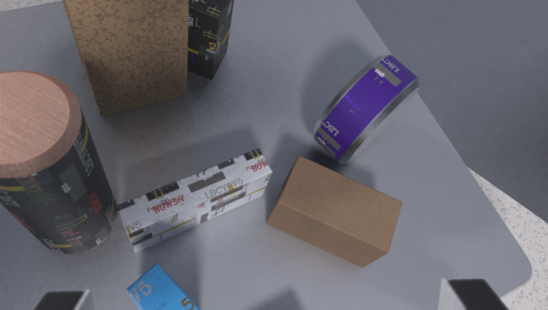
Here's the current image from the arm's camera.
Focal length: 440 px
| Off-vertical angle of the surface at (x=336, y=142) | 6° |
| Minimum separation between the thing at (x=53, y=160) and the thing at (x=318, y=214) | 10.4 cm |
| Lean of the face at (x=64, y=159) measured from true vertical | 1° |
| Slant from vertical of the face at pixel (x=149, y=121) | 90° |
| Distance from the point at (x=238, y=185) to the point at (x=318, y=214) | 5.5 cm |
